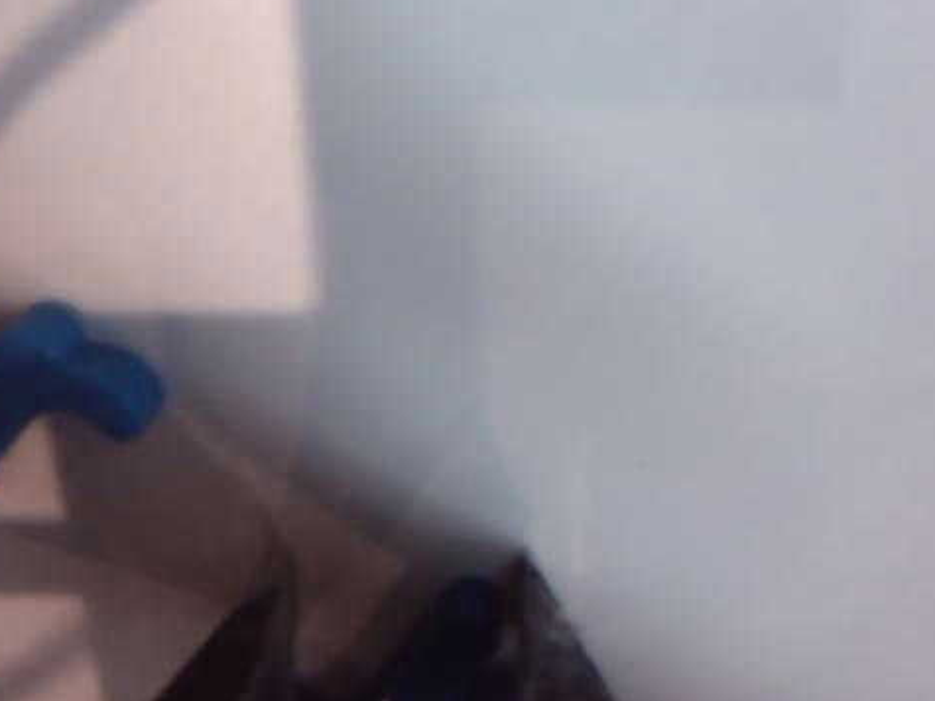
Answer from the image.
**What translation, sideways and vertical only, points the jaws at the light blue letter seen at 34,394, in cm?**
3.4 cm to the left, 2.4 cm up

**Distance of the light blue letter seen at 34,394 from the lens, in cm?**
8.5 cm

